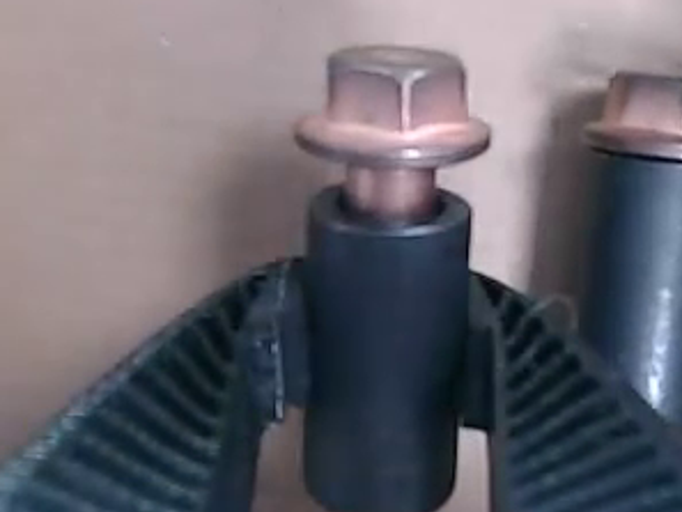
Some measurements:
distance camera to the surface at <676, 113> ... 13 cm
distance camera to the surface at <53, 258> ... 17 cm
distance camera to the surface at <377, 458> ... 13 cm
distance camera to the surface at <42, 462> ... 10 cm
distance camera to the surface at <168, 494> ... 10 cm
